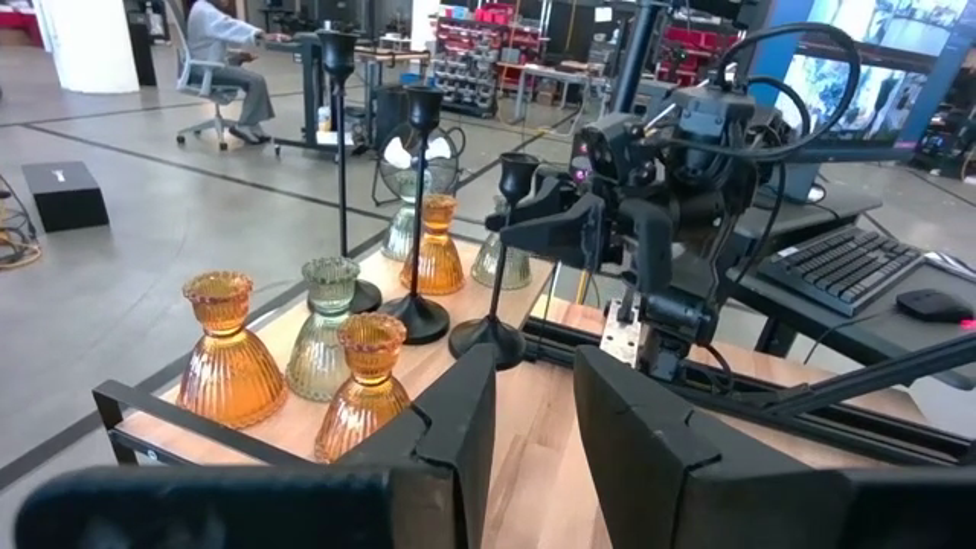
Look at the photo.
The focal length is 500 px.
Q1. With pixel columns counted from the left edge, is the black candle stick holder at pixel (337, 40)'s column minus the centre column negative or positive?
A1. Negative.

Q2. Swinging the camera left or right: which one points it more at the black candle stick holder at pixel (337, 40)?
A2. Left.

